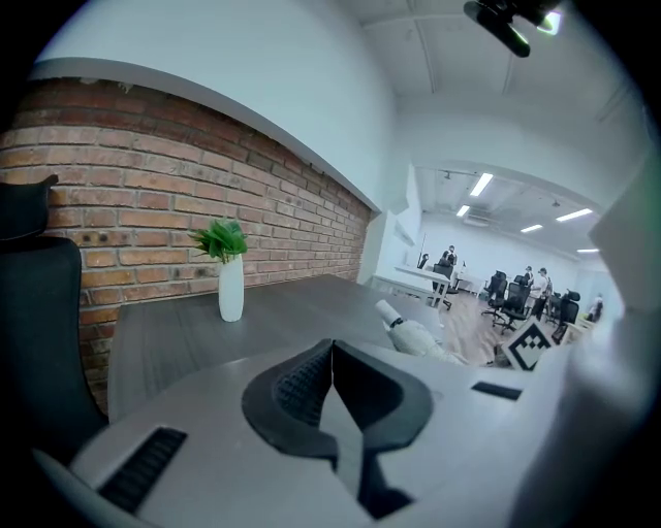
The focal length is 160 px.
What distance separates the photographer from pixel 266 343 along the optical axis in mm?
359

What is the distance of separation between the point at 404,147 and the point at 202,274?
2.119 metres

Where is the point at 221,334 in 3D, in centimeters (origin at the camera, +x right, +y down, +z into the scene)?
(-28.4, 18.9, 34.1)

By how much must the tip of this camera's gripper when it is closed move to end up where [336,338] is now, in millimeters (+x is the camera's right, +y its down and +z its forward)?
(12, 173, 327)

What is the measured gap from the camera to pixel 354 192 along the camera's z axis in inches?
44.25

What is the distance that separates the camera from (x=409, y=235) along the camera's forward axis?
3.647 meters

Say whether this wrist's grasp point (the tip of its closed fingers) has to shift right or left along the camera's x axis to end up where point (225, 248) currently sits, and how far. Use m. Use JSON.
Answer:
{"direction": "left", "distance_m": 0.265}

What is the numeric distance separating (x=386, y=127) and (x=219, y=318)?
79.62 inches

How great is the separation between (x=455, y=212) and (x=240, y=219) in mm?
6325

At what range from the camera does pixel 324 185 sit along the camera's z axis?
0.942 metres

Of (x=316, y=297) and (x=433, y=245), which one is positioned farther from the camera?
(x=433, y=245)

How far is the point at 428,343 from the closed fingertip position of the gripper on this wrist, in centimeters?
22.4

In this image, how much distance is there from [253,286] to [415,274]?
2.543 metres

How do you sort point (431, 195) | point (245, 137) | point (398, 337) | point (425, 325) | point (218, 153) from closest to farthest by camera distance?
point (398, 337)
point (218, 153)
point (245, 137)
point (425, 325)
point (431, 195)

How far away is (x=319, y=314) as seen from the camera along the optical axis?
57.0cm

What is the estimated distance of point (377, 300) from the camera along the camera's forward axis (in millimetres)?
811

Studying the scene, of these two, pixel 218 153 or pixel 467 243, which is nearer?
pixel 218 153

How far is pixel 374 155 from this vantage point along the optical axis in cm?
114.1

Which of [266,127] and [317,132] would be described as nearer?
[266,127]

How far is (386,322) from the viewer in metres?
0.314

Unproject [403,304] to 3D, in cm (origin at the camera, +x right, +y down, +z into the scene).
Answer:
(41.1, 23.3, 80.4)

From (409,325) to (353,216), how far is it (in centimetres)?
121.8

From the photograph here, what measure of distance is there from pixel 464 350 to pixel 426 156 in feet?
7.958

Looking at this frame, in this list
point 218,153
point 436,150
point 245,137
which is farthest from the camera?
point 436,150

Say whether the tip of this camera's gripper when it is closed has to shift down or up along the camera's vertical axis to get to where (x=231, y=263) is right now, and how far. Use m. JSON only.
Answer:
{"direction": "up", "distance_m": 0.052}

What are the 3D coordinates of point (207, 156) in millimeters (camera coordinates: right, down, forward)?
(-428, -375, 396)

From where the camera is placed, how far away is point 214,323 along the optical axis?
1.228 ft
